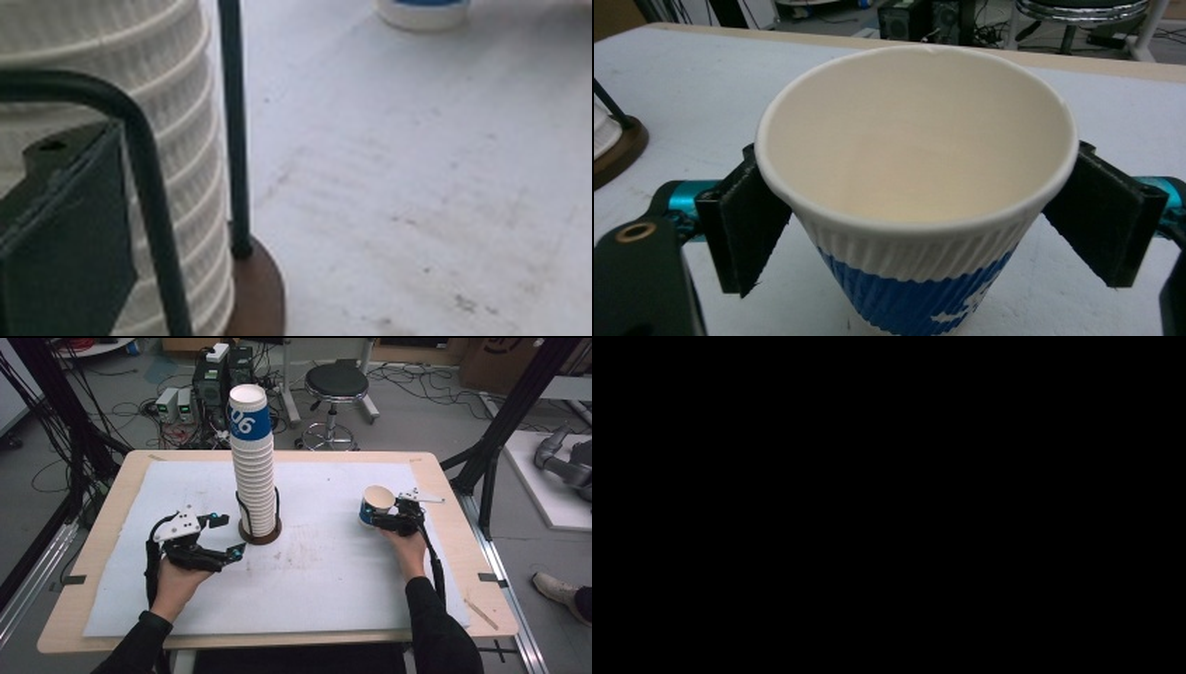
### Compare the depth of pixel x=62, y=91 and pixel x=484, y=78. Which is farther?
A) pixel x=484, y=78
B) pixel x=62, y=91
A

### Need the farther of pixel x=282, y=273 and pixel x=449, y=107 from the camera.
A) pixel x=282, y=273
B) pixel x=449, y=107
B

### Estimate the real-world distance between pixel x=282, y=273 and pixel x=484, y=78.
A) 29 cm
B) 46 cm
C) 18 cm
C

